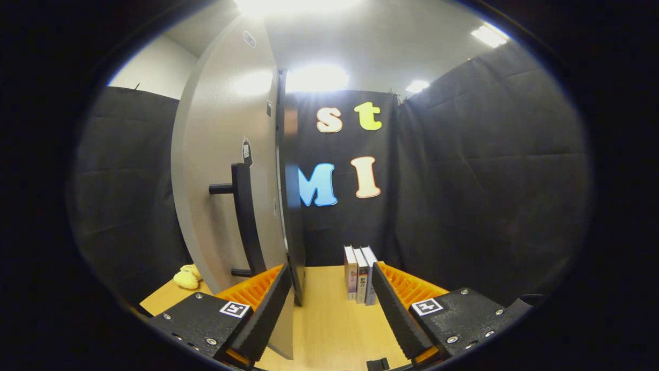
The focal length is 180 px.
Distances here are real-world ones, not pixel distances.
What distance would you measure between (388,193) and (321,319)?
0.905 m

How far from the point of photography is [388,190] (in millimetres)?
1094

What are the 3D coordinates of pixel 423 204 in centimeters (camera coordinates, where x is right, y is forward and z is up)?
(52.4, 88.2, -11.5)

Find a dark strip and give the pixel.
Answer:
(293,228)

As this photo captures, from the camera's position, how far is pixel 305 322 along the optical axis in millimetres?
420

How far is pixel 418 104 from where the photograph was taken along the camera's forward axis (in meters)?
0.927

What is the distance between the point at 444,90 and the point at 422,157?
506 millimetres

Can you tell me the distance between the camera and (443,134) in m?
0.756

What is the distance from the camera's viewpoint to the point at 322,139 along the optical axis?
1155mm

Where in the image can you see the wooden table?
(329, 325)

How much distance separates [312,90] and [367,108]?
45.7cm

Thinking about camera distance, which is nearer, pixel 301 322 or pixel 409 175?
pixel 301 322

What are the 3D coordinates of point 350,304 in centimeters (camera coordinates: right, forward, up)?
(7.5, 51.6, -51.4)

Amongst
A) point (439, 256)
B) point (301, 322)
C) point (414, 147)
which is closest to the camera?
point (301, 322)

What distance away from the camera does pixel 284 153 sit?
44.4 centimetres

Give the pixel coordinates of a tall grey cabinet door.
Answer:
(222, 152)

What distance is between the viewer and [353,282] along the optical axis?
0.524 m

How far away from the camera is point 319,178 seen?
1.139m

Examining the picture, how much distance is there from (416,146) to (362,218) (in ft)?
2.049

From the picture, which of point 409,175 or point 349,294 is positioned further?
point 409,175

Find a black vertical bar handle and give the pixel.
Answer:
(245, 217)
